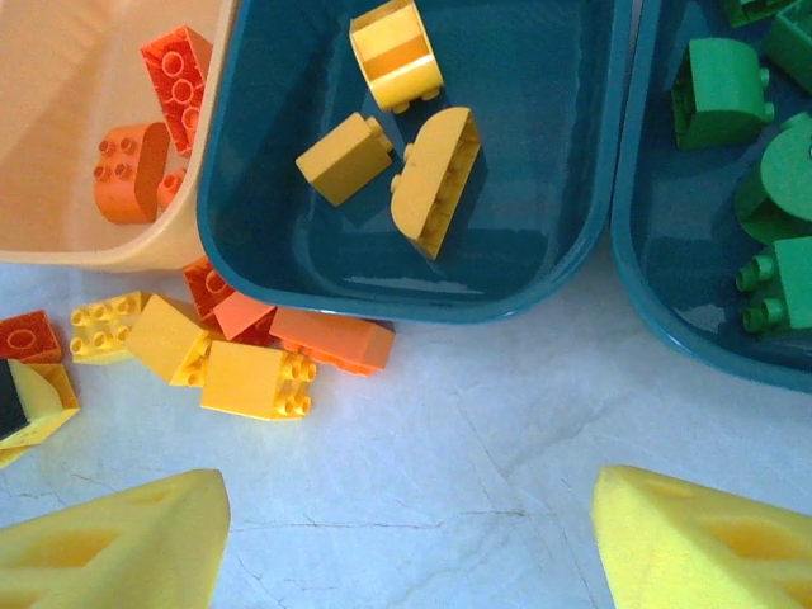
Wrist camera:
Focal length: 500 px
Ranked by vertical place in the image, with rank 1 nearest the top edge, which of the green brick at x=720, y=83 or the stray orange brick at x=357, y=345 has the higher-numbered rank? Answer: the stray orange brick
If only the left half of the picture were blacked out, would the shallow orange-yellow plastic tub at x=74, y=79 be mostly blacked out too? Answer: yes
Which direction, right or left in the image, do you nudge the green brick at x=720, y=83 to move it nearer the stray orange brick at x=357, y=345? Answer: left
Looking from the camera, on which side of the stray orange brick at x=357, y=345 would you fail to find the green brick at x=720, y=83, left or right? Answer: left
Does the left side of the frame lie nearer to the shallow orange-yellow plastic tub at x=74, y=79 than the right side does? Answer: yes
